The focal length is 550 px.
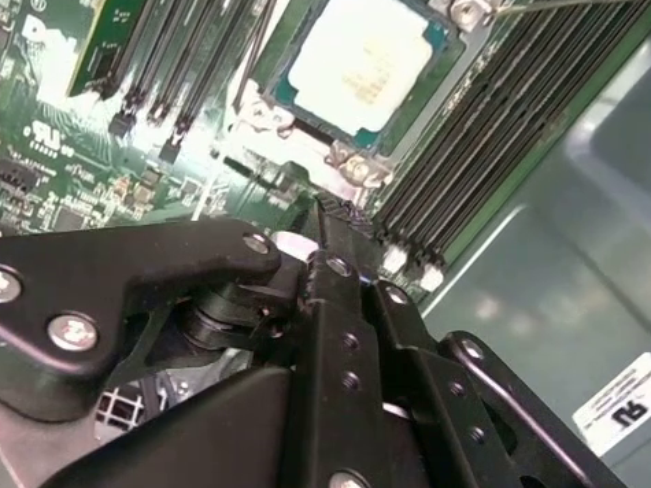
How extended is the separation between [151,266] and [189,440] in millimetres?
33

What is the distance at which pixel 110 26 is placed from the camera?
175 millimetres

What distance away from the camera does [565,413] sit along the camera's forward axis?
173 millimetres

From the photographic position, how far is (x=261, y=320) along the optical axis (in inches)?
4.51

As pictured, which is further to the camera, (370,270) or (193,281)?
(370,270)

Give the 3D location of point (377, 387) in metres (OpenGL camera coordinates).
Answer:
(0.008, -0.023, -0.086)

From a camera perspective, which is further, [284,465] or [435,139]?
[435,139]

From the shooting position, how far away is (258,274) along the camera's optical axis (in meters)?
0.112

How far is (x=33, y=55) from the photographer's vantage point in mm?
199

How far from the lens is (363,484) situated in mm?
65

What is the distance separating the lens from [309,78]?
20.4 centimetres

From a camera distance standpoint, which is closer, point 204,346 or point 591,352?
point 204,346

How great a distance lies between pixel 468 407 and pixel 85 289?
6.4cm

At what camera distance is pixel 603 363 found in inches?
6.66

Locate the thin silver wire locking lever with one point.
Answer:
(585, 0)

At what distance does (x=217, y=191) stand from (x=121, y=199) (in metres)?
0.042

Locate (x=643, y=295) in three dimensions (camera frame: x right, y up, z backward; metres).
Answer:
(0.096, -0.016, -0.168)

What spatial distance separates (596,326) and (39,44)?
0.219m
